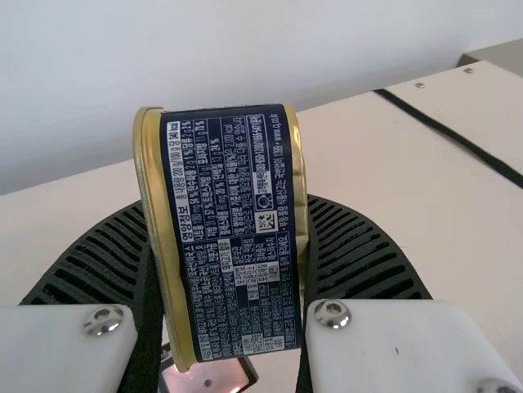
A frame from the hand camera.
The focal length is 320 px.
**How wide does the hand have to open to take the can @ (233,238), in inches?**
It's about 1.9in across.

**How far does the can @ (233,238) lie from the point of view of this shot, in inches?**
It's about 3.8in away.

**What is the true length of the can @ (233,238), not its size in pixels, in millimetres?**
Around 79mm, longest side.

